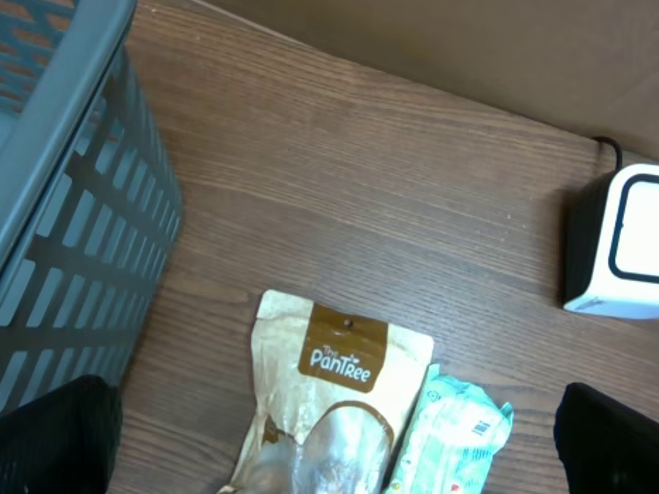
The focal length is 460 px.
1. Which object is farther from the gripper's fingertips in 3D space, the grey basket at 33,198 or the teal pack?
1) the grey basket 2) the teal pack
2)
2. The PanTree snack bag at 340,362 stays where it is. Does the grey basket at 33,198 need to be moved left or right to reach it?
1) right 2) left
1)
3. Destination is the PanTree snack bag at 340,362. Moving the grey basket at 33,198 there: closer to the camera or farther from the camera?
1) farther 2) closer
1)
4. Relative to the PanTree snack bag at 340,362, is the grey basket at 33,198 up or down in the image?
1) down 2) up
2)
